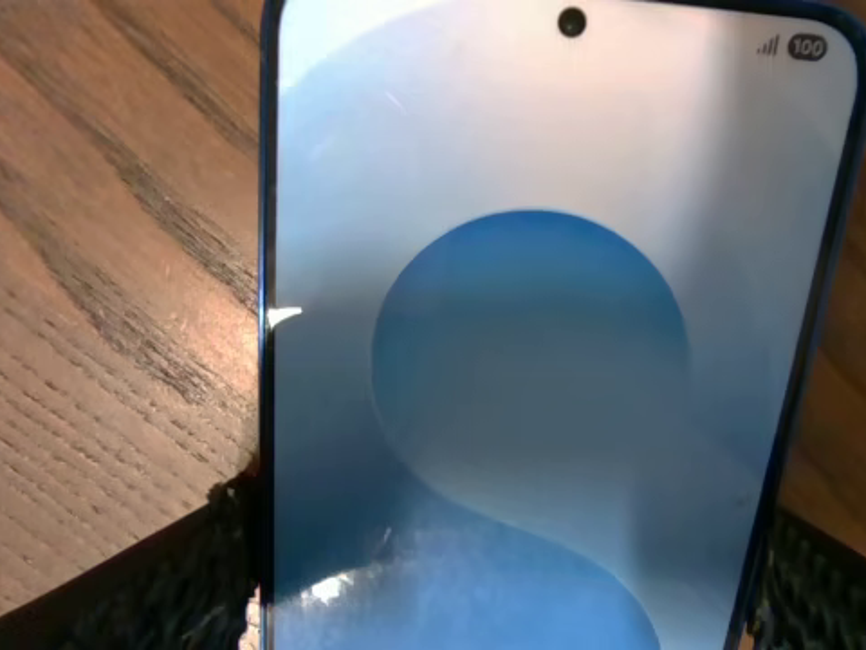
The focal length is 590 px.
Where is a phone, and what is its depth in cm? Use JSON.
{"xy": [561, 168], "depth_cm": 7.3}
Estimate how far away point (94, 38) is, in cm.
7.8
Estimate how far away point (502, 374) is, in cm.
7.9
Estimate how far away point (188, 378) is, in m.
0.091
